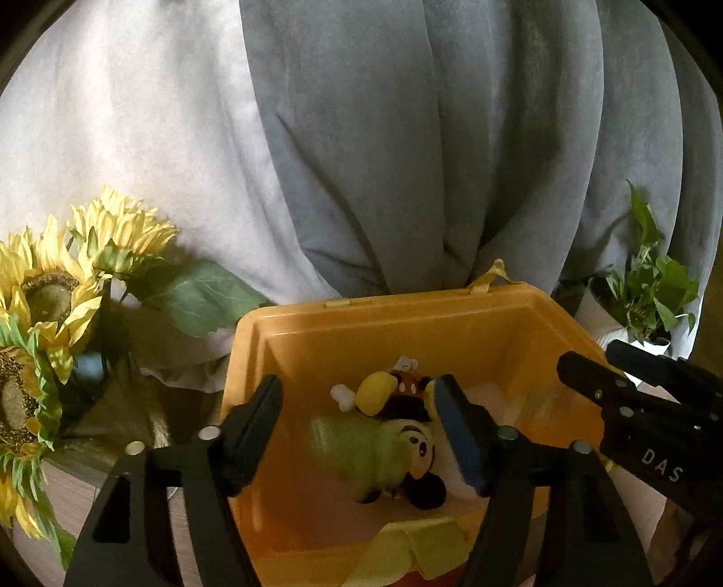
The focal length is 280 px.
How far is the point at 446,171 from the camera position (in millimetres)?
211

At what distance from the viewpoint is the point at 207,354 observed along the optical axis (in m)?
0.285

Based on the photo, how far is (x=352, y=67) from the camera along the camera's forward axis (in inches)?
5.43

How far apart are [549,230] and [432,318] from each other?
15.0 cm

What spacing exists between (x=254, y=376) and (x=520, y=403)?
277mm

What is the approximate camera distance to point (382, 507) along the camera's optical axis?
0.197m

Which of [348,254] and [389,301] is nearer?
[389,301]

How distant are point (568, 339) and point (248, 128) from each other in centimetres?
35.4

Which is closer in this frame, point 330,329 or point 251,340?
point 251,340

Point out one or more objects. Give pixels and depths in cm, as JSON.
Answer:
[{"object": "orange bin", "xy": [253, 334], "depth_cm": 19.1}]

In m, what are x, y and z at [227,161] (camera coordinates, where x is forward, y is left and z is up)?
(0.179, 0.103, 0.113)

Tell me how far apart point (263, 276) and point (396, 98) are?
18.5 centimetres

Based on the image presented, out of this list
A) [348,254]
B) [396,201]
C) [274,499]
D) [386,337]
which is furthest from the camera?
[348,254]

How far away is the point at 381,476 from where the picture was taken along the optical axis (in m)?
0.185

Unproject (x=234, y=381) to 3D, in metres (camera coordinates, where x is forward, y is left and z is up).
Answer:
(0.152, 0.075, -0.045)

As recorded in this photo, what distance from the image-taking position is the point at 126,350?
0.460 ft

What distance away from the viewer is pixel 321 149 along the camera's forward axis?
0.669 ft

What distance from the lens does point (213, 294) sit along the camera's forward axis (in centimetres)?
19.7
